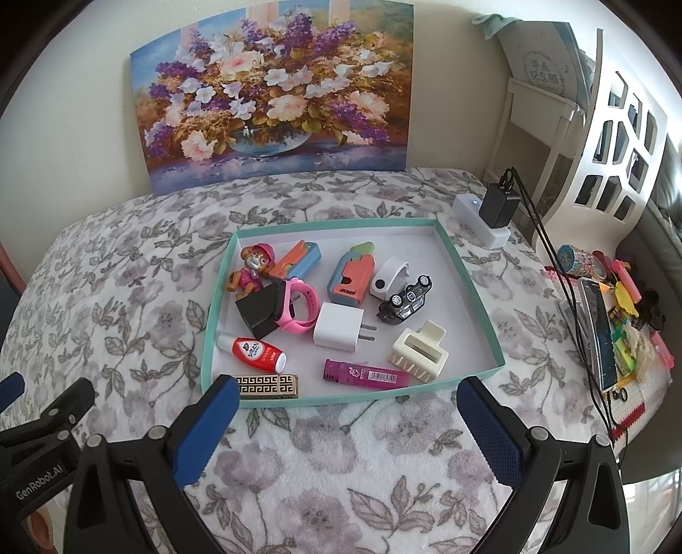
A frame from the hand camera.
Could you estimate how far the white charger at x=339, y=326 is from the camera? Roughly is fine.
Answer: From the lens, the white charger at x=339, y=326 is about 25 centimeters away.
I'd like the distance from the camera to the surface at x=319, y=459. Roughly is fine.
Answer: Looking through the camera, the surface at x=319, y=459 is about 20 centimeters away.
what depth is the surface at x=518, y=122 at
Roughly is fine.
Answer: The distance from the camera to the surface at x=518, y=122 is 40 centimeters.
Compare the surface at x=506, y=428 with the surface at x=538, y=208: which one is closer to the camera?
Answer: The nearer to the camera, of the surface at x=506, y=428 and the surface at x=538, y=208, is the surface at x=506, y=428.
